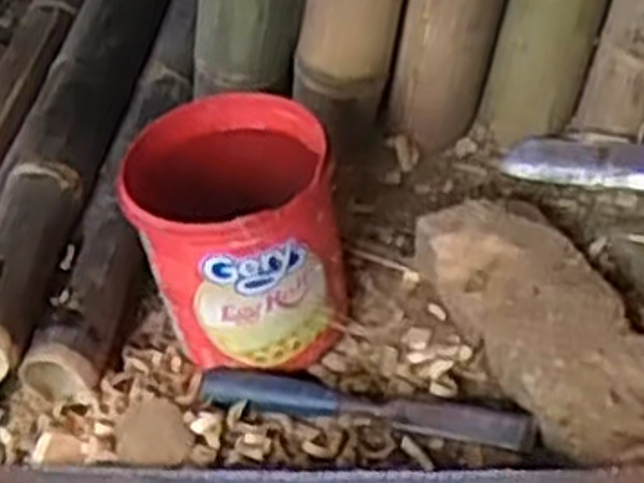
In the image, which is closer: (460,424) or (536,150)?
(460,424)

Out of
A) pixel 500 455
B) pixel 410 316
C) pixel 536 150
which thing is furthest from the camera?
pixel 536 150

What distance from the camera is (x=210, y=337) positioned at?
0.834 m

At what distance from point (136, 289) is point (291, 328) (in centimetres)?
14.6

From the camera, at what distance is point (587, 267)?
881 millimetres

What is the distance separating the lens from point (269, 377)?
83.5cm

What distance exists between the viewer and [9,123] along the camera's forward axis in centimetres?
104.3

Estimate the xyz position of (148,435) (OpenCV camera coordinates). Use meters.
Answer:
(-0.117, 0.131, 0.808)

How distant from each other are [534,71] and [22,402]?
46.6 centimetres

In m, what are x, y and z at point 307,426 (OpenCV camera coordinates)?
(-0.010, 0.126, 0.822)

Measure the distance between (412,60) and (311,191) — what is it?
8.78 inches

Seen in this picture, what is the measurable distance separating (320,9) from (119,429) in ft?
1.145

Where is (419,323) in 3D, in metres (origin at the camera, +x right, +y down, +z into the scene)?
(0.070, 0.060, 0.881)

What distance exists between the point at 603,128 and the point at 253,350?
13.72 inches

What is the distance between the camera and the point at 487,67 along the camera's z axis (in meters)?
0.950

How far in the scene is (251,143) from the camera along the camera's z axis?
0.849 m

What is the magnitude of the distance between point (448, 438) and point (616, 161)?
0.996ft

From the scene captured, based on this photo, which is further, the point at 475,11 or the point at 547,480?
the point at 475,11

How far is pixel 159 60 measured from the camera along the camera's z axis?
105.1 cm

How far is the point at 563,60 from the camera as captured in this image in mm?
946

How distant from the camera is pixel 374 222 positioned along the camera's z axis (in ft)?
3.151

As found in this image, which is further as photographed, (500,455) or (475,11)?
(475,11)

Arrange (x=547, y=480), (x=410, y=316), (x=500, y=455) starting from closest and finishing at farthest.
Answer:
1. (x=547, y=480)
2. (x=500, y=455)
3. (x=410, y=316)
